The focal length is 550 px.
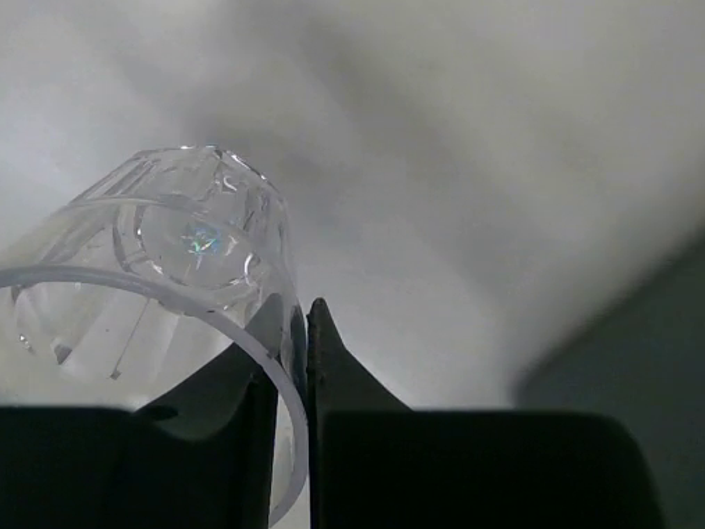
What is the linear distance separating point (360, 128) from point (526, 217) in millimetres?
98

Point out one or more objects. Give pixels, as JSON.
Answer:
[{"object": "small clear plastic cup", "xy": [157, 270]}]

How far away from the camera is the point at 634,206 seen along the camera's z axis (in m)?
0.287

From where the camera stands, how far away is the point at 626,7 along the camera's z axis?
24.0cm

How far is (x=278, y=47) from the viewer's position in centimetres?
22.4

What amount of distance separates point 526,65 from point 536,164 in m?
0.048

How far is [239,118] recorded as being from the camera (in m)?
0.234

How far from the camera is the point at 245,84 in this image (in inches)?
8.99

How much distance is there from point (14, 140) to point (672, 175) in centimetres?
31.2

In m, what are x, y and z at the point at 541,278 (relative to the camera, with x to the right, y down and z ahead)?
(0.101, 0.007, 0.300)

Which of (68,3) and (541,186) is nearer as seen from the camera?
(68,3)

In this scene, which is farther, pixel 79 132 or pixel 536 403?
pixel 536 403

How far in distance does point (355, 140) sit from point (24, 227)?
0.518ft

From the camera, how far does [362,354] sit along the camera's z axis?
0.304m

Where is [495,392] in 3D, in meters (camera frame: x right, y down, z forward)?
(0.085, 0.076, 0.334)

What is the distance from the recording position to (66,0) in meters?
0.202

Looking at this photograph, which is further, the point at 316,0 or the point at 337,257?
the point at 337,257

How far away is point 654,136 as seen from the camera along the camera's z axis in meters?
0.271
